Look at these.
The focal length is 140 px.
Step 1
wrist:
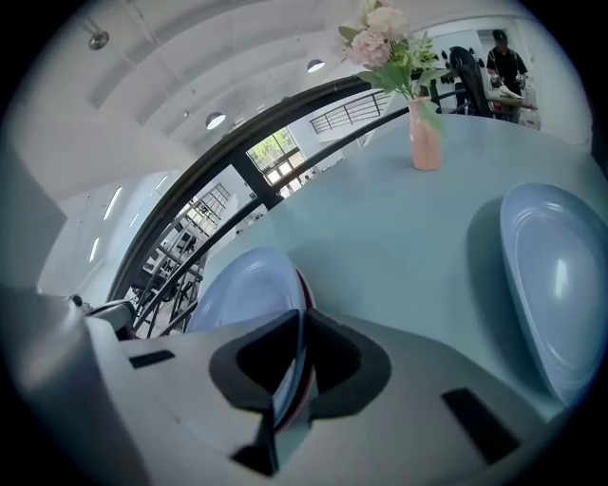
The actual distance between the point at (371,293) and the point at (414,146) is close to 275 mm.
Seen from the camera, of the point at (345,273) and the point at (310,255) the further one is the point at (310,255).
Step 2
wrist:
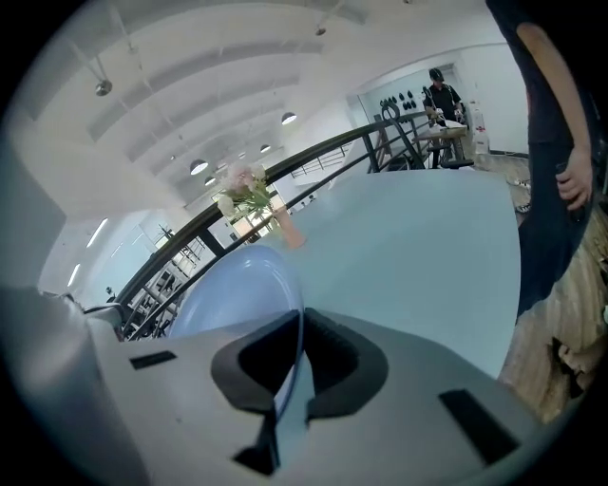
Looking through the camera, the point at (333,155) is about 4857 mm away.
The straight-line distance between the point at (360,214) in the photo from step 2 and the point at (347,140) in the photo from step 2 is 838 mm.
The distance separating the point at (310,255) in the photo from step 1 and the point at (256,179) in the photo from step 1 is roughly 375 mm.
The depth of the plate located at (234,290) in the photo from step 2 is 193 mm.
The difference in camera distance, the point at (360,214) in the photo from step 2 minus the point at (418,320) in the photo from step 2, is 280 mm.
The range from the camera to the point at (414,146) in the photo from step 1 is 197 mm.
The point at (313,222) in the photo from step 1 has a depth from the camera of 276 mm.
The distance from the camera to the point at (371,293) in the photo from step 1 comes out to 137 mm.
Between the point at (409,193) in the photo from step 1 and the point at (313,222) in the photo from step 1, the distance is 178 mm.
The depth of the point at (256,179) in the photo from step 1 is 458 mm.
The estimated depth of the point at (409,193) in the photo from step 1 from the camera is 196 mm.
